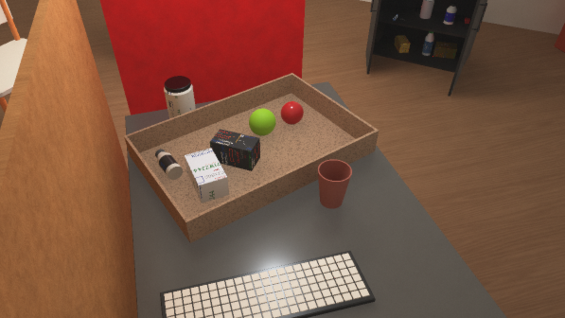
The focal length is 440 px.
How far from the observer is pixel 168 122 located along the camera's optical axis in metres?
1.281

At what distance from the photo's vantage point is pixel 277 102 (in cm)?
148.4

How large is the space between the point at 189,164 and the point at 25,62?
21.17 inches

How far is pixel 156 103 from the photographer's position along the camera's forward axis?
177.5cm

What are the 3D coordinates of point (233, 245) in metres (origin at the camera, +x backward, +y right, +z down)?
(-1.019, -0.117, 0.205)

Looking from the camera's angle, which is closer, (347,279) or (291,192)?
(347,279)

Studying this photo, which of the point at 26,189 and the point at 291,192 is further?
the point at 291,192

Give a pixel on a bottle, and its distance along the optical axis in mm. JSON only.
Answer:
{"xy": [168, 165], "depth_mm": 1168}

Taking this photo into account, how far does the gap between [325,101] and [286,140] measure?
184 mm

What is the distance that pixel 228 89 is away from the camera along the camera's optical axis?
72.43 inches

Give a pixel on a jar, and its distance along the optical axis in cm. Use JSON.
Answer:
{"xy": [179, 96], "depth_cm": 132.4}

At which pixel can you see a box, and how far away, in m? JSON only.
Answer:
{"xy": [236, 149], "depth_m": 1.183}

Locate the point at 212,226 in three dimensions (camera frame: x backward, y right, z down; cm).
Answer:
(-103.7, -16.9, 16.4)

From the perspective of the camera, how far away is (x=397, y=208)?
1120 millimetres

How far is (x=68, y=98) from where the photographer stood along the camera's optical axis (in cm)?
84.1

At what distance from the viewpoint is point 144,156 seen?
1262 millimetres

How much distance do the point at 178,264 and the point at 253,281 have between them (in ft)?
0.598

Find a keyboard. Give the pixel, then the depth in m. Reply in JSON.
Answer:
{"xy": [262, 299], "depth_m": 0.892}

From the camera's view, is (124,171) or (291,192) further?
(124,171)

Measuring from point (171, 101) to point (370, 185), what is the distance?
2.125 feet

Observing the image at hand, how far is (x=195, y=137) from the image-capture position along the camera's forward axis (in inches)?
52.50
